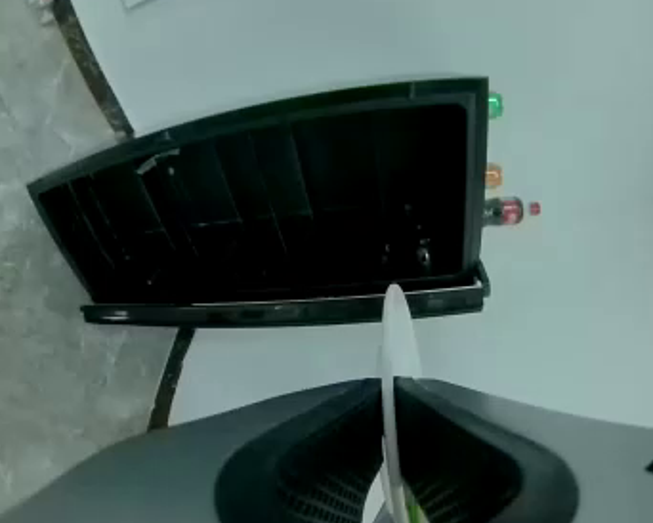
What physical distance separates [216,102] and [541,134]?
0.945m

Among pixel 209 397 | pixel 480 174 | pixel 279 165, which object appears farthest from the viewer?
pixel 209 397

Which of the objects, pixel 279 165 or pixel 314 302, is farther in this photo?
pixel 279 165

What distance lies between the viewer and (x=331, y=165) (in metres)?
0.763

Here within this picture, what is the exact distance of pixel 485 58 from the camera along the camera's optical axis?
0.536 m

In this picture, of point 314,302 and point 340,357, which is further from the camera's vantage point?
point 340,357

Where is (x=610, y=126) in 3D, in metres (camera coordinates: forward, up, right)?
(0.543, 0.396, 0.827)

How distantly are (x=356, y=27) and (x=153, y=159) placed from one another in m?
0.541

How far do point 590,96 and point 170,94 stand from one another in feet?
4.020

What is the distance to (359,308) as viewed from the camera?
58.0 centimetres

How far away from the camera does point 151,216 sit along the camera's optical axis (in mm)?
825

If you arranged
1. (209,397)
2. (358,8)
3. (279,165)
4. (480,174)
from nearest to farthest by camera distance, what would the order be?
(480,174) < (358,8) < (279,165) < (209,397)

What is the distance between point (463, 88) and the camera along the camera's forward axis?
1.108 feet

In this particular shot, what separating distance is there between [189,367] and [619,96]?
1730 mm

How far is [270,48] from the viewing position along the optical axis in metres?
0.635

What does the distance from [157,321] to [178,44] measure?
0.729 m

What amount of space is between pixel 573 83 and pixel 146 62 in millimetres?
1214

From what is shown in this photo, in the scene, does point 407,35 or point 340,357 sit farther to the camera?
point 340,357

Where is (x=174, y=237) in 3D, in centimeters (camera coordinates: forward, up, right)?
(87.7, 6.6, -47.0)

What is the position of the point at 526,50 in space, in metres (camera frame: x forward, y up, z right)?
(0.492, 0.526, 0.472)

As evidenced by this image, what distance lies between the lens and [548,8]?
1.327ft

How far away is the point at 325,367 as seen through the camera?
93.4 cm

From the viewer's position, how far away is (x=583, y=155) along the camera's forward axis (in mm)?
630
